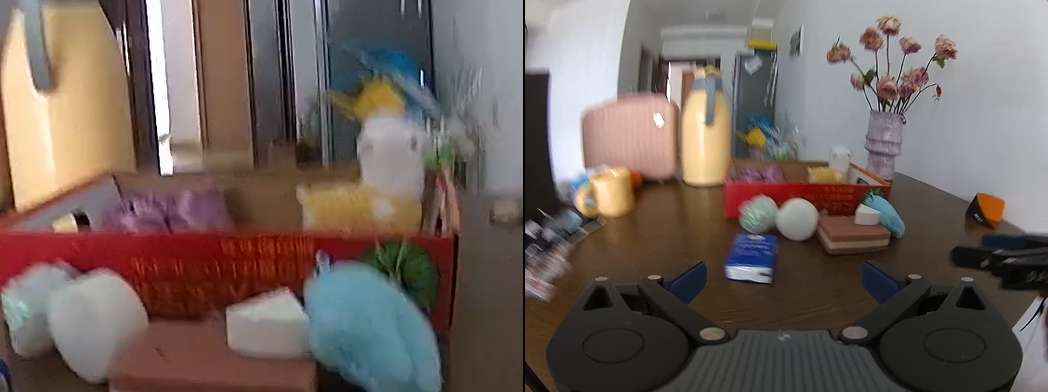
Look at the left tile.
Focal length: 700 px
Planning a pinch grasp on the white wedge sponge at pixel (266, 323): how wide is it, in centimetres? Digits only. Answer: 4.2
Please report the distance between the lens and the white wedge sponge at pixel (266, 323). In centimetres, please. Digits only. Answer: 34.5
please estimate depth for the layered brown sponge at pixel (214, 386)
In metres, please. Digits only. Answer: 0.327
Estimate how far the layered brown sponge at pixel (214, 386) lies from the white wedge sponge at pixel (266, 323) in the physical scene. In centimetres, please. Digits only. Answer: 4.3
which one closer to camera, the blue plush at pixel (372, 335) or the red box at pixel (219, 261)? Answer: blue plush
